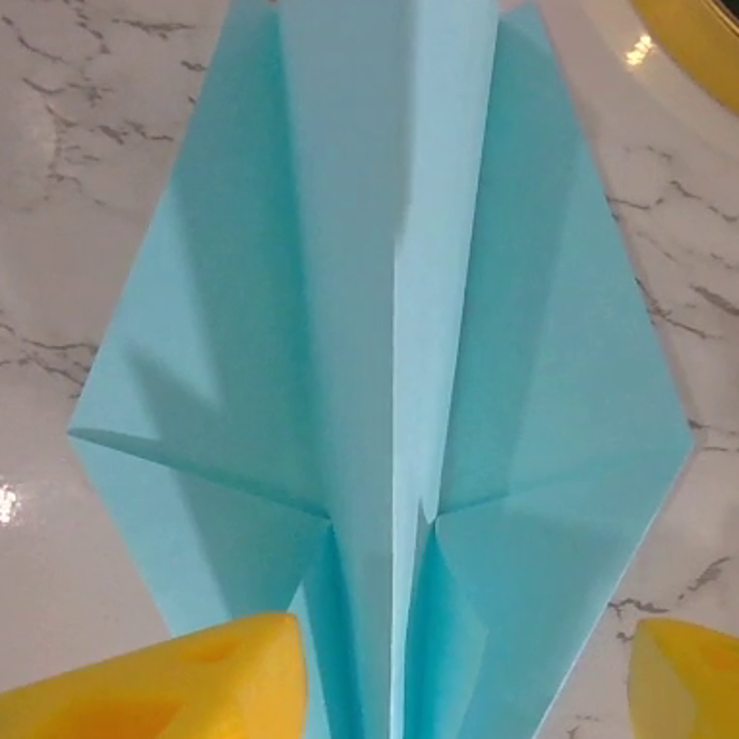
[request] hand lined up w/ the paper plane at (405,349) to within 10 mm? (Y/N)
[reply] N
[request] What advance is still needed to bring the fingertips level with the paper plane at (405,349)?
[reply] Roughly 5.2 cm.
